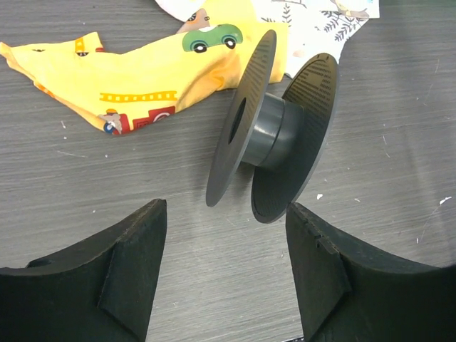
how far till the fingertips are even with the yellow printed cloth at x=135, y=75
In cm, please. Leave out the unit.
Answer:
28
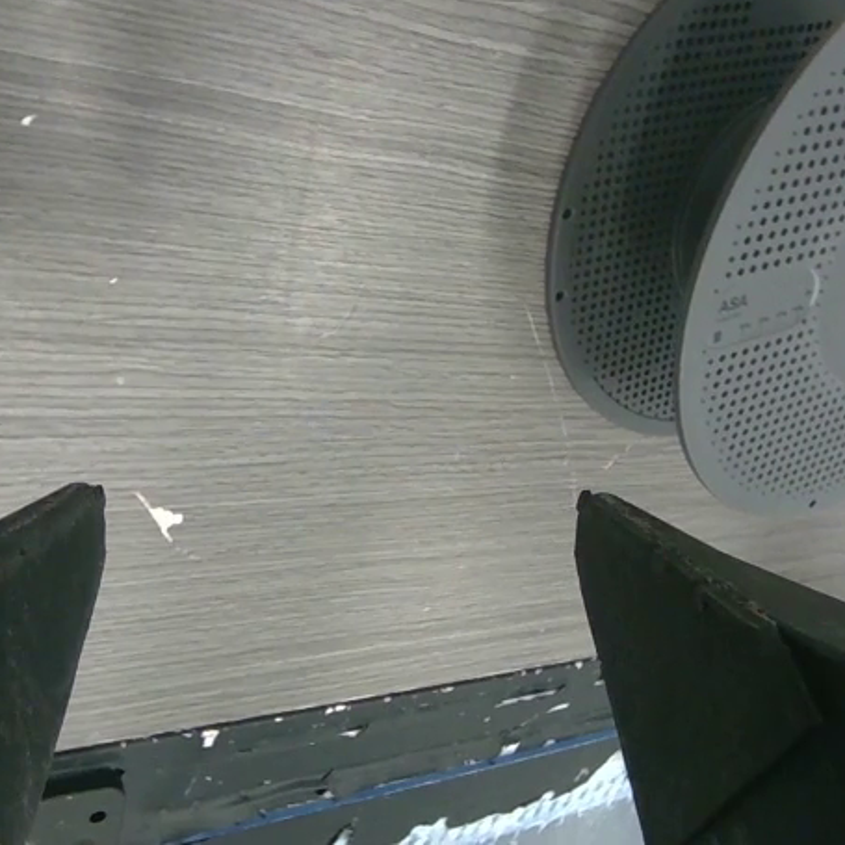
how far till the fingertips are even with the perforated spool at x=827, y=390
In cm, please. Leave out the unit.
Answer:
10
